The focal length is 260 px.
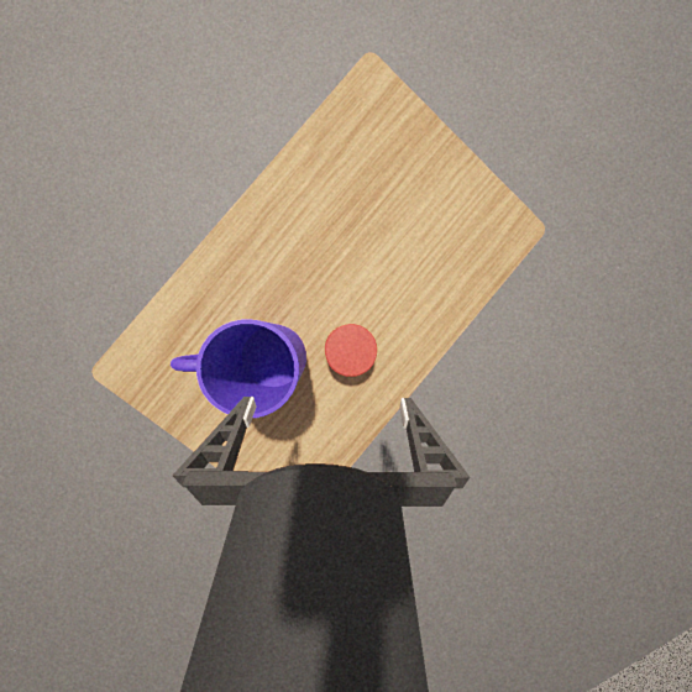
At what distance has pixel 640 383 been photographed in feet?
1.10

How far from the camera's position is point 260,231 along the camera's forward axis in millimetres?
282

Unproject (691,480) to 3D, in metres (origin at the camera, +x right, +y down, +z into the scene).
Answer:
(0.468, 0.182, 0.351)

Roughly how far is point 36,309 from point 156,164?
194 mm

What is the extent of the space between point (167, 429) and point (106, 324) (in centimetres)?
12.8

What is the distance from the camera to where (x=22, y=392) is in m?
0.27

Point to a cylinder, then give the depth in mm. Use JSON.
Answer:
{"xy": [350, 350], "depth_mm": 267}

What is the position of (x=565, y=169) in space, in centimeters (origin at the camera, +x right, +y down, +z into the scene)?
(26.5, -21.3, 31.2)

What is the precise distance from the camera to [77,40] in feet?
0.85

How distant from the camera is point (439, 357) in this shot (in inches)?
12.13

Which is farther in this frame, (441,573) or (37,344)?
(441,573)

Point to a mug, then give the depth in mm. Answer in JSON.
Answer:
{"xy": [247, 365], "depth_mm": 284}

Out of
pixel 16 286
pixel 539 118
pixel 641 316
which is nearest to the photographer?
pixel 16 286

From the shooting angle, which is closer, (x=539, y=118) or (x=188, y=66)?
(x=188, y=66)

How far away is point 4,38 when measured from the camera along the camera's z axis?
0.828 feet

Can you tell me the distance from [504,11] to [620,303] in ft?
1.21

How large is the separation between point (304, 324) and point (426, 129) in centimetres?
26.1

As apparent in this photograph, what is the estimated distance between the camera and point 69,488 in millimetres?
278

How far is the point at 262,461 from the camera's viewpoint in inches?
11.60
